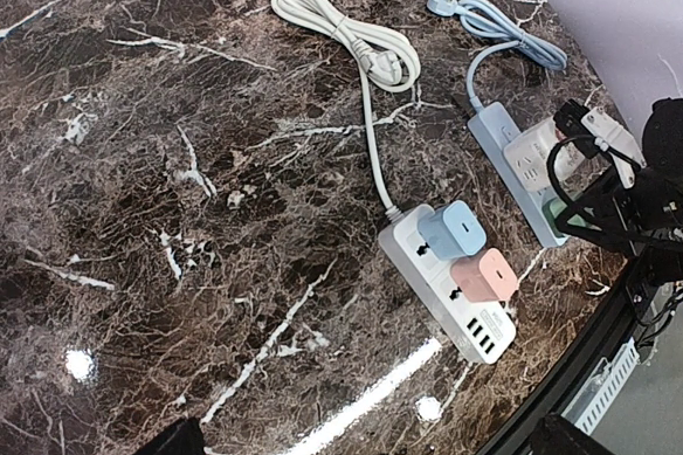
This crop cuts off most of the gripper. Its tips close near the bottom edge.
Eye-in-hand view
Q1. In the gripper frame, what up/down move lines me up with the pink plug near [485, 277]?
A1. down: 2.7 inches

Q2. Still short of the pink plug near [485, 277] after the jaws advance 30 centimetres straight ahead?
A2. no

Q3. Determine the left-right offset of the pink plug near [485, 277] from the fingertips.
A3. right: 3.7 inches

